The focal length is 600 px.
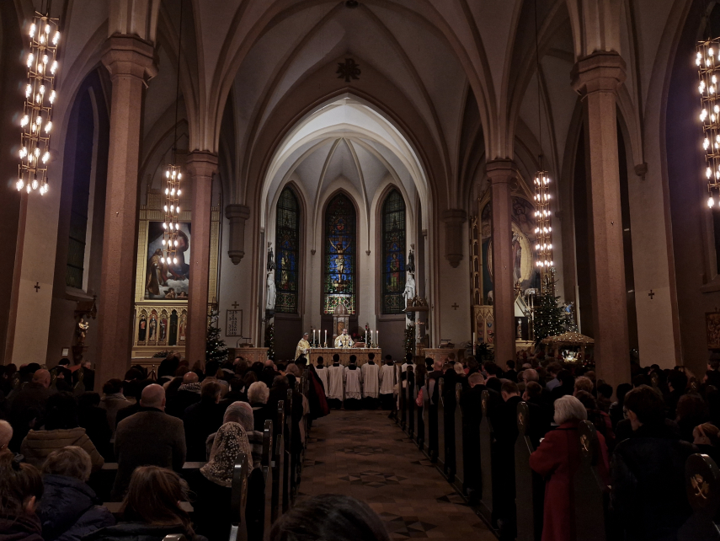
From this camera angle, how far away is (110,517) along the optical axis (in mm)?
2658

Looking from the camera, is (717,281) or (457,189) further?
(457,189)

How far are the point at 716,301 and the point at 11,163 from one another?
1364 cm

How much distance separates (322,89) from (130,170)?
44.0 ft

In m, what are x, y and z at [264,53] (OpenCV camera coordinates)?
(-3.00, -6.78, 18.78)

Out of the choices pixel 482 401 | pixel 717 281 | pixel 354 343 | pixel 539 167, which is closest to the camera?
pixel 482 401

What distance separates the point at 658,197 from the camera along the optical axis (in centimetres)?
1309

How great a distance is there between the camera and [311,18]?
18.4 meters

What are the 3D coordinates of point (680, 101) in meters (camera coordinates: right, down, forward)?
(6.97, -3.68, 13.08)

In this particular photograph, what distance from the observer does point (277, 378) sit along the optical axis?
696 cm

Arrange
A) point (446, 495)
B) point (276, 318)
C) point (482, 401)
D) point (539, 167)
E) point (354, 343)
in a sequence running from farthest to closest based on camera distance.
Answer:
point (276, 318)
point (354, 343)
point (539, 167)
point (446, 495)
point (482, 401)

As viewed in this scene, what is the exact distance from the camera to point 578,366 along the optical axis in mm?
11914

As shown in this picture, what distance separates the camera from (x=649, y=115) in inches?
533

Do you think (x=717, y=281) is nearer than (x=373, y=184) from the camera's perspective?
Yes

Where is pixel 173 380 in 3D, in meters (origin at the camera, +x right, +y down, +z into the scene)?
(-2.05, 1.20, 6.57)

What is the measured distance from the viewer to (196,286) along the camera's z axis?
1326 centimetres

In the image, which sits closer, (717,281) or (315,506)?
(315,506)

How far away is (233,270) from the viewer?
826 inches

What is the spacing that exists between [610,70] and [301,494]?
7463 millimetres

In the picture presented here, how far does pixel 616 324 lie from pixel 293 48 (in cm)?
1420

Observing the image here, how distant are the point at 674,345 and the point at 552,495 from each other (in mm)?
10180

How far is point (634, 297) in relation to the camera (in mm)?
14711

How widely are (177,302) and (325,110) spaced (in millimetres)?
9490
